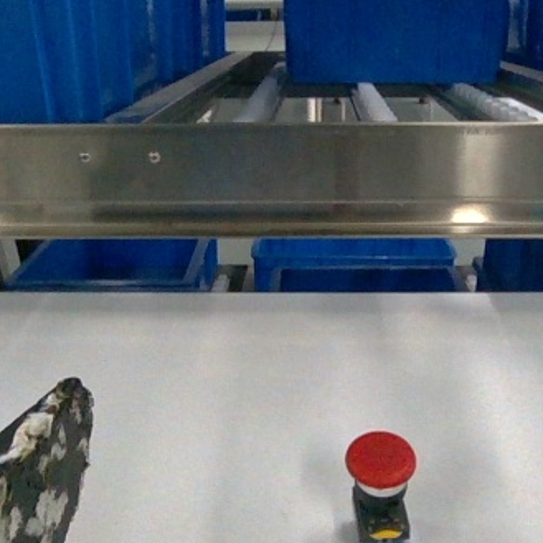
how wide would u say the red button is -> 3.7 cm.
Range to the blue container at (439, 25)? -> 97.6 cm.
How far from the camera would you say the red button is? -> 36.3 cm.
